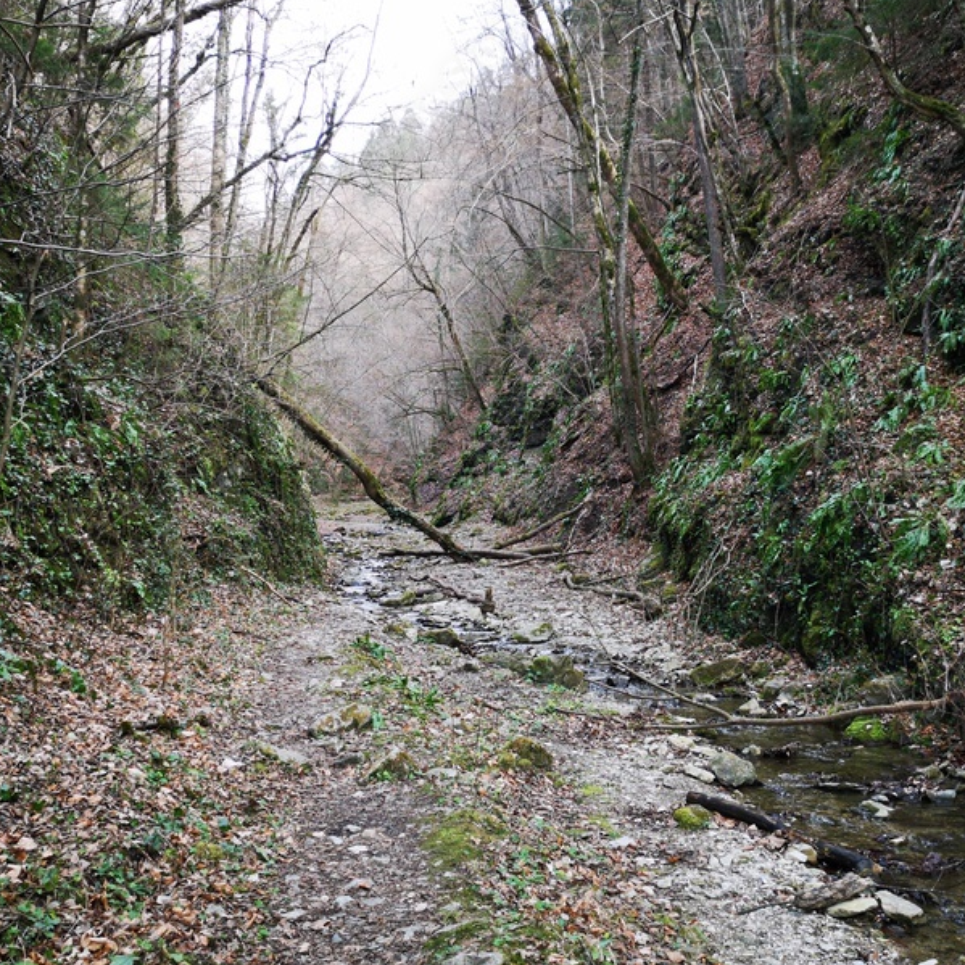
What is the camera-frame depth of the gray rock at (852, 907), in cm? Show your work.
Opposite edges: (827, 914), (879, 902)
True size across the view ≈ 34.5 cm
Size in the image = √((879 - 827)² + (914 - 902)²) = 53 px
Focal length ≈ 810 px
Depth = focal length × true size / size in the image = 810 × 34.5 / 53 = 527.3 cm
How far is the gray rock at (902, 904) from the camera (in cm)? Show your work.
Opposite edges: (875, 893), (923, 915)
True size across the view ≈ 33.7 cm
Size in the image = √((923 - 875)² + (915 - 893)²) = 53 px
Depth = focal length × true size / size in the image = 810 × 33.7 / 53 = 515.0 cm
